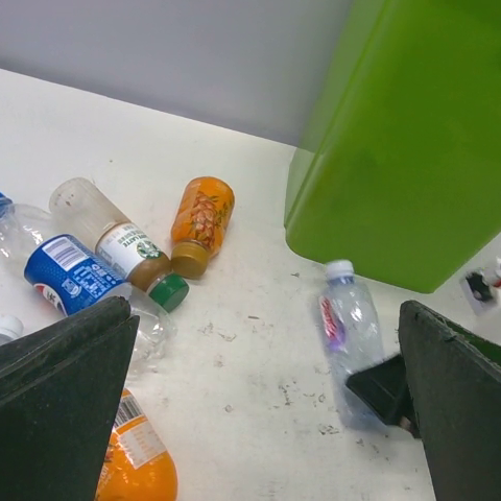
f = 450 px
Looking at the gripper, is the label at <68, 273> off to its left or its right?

left

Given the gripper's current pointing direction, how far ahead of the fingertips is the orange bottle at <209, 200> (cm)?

28.5 centimetres

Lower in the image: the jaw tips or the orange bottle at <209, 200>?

the jaw tips

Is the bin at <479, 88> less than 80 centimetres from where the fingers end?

yes

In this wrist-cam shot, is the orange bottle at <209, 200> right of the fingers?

no

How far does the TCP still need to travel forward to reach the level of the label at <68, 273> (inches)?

6.1 inches

